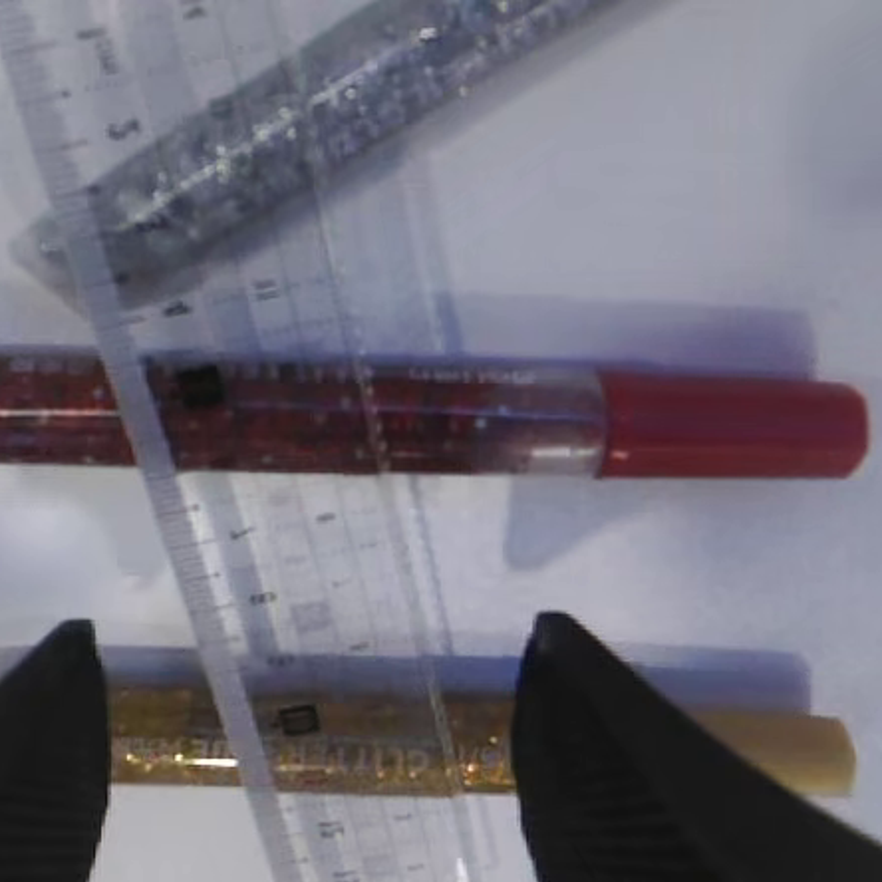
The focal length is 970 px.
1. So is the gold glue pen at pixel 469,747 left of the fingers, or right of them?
Right.
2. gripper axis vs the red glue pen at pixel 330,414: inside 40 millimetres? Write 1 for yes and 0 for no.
1
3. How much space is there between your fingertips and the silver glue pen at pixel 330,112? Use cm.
~6.3 centimetres.
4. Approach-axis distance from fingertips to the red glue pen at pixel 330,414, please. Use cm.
~1.3 centimetres.
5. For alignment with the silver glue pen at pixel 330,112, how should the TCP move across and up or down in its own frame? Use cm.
Right: 0.3 centimetres / up: 6.1 centimetres.
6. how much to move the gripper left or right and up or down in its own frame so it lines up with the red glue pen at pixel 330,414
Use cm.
Right: 0.3 centimetres / up: 2.5 centimetres.
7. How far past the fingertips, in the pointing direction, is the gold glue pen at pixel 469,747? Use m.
~0.011 metres.
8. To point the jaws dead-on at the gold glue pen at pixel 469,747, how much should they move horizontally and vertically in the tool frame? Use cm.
Right: 2.4 centimetres / down: 2.7 centimetres.
